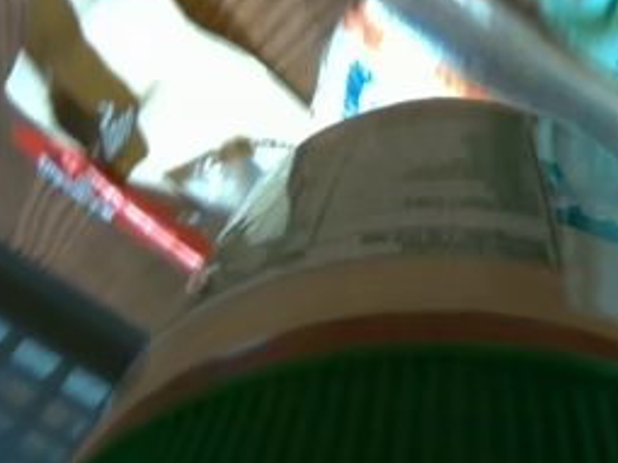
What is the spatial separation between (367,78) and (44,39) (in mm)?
145

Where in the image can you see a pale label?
(439, 207)

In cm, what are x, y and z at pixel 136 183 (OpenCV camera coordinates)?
(-5.6, -1.7, 28.0)

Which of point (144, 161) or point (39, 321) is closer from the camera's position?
point (144, 161)

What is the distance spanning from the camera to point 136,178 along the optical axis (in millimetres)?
277

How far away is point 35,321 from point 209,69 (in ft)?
1.222

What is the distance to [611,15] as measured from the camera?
13.0 centimetres

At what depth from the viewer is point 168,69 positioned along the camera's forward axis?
23.4 cm

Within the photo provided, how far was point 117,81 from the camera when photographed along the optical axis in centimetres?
25.4

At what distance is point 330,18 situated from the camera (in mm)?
209

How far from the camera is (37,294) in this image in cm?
56.5

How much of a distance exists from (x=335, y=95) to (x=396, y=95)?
0.86 inches

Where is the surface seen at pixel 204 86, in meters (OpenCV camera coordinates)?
(-0.029, -0.043, 0.237)

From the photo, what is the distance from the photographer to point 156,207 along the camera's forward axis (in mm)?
286

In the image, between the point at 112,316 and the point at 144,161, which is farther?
the point at 112,316

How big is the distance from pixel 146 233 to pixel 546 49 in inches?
6.56

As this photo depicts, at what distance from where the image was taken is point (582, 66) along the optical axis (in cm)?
17.2

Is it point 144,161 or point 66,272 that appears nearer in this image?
point 144,161
